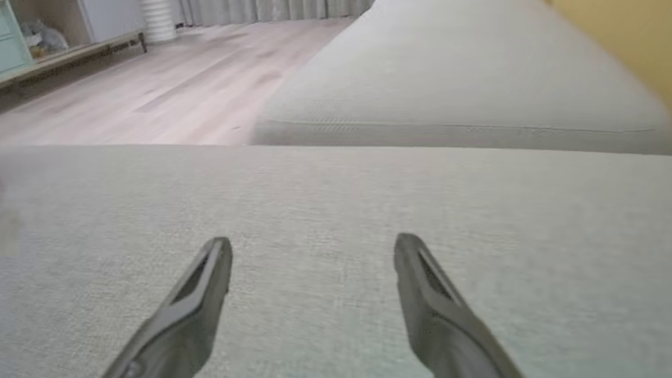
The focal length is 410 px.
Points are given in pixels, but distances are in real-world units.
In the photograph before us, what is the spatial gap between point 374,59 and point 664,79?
425 mm

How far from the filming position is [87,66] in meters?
2.644

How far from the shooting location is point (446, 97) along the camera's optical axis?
1.768 feet

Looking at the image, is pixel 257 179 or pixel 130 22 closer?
pixel 257 179

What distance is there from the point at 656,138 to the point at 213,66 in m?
2.242

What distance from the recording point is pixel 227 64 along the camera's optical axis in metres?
2.344

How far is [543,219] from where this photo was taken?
24.5 centimetres

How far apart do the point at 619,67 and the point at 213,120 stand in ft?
4.286

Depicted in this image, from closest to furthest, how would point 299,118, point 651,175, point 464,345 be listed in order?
point 464,345
point 651,175
point 299,118

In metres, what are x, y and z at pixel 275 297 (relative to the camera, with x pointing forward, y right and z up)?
(0.197, -0.030, -0.054)

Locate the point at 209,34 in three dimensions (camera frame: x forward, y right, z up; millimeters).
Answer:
(3300, -1030, 1260)

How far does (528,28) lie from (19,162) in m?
0.871

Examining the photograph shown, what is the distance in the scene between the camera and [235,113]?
1.637 metres

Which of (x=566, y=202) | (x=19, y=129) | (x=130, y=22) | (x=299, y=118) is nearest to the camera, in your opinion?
(x=566, y=202)

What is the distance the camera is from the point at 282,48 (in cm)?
257.4

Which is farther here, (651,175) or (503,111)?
(503,111)

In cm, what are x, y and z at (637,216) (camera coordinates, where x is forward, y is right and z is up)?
(24.5, 17.7, -1.7)

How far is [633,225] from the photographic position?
0.238 m

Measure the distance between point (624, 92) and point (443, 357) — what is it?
0.596 meters

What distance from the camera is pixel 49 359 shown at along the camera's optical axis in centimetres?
17.1

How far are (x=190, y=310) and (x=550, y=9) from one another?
4.002ft

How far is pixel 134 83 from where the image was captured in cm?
217.6

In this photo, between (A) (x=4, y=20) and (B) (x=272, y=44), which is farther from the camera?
(B) (x=272, y=44)
